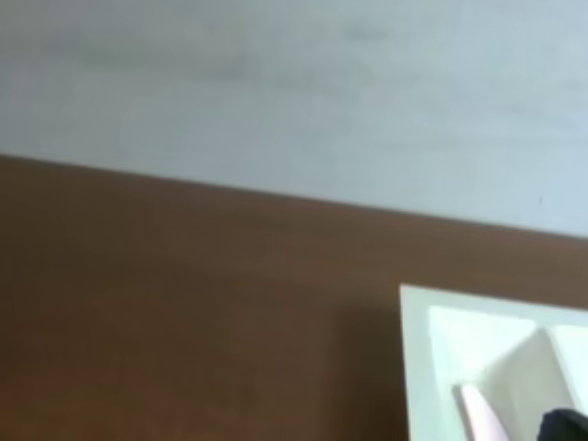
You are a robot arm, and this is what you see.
Query: How far does the surface at [437, 198] lie from the point of view of this shot? (Unit: millimetres)
Result: Depth: 655 millimetres.
Query: From the camera's point of view, how much farther is the surface at [192, 254] than the surface at [134, 380]? (Unit: millimetres)
Result: 139 millimetres farther.
Query: what is distance between the surface at [134, 380] and the surface at [2, 240]
(Unit: millimetres)
Result: I get 216 millimetres.
Query: Seen from the camera, which is farther off, the surface at [2, 240] or the surface at [194, 114]?
Result: the surface at [194, 114]
